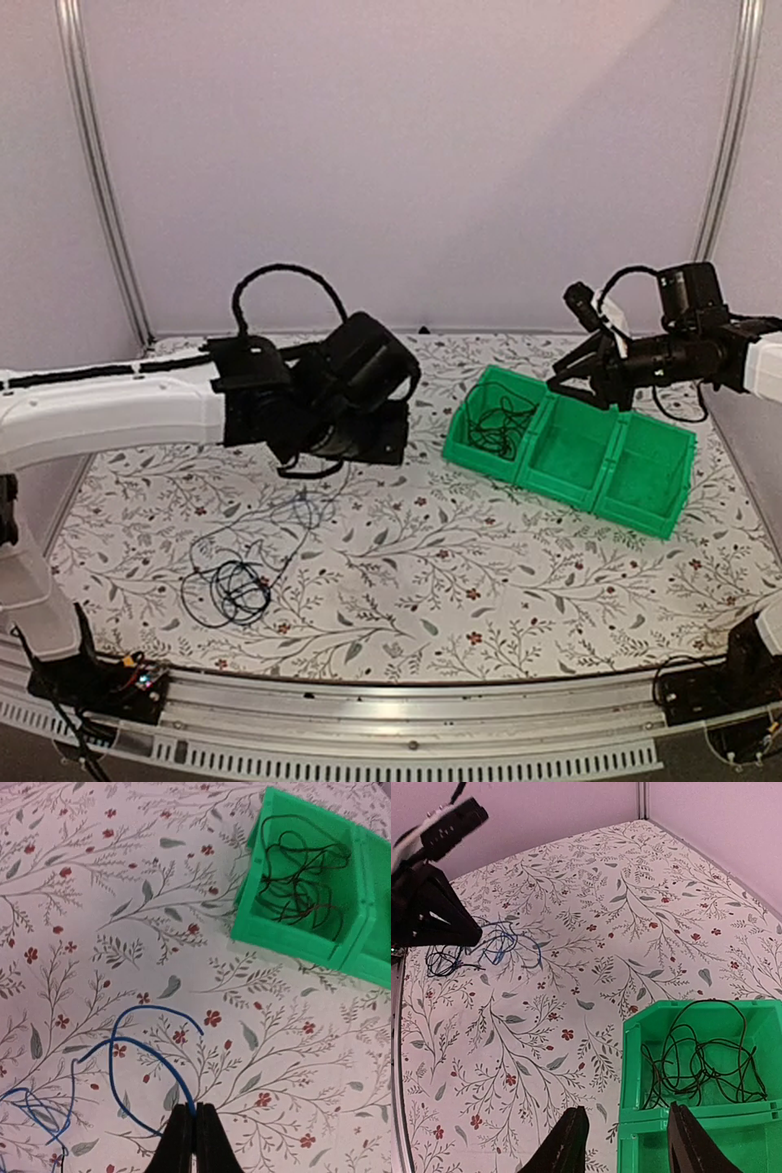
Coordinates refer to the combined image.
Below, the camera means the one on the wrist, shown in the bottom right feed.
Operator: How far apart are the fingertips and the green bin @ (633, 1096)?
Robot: 18.2 cm
